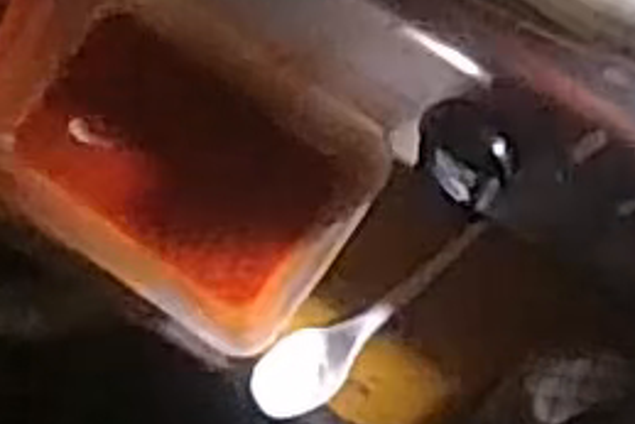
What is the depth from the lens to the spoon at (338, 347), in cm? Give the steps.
Opposite edges: (258, 409), (484, 221)
Physical span across the view: about 13.8 cm
Span in pixels = sqrt((484 - 258)^2 + (409 - 221)^2) = 294 px
Focal length: about 1420 px
Distance = focal length * physical span / span in pixels = 1420 * 13.8 / 294 = 66.7 cm
